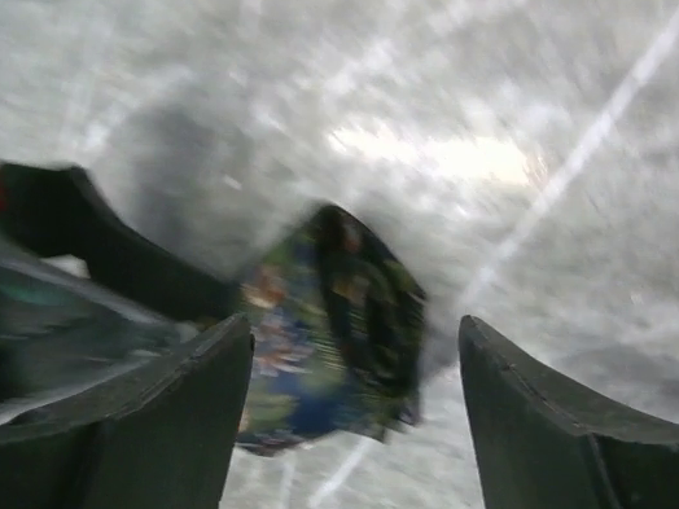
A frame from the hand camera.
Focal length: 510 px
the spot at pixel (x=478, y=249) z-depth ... 21.1 centimetres
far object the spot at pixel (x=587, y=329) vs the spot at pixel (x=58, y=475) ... the spot at pixel (x=587, y=329)
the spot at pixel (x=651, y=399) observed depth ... 17.8 centimetres
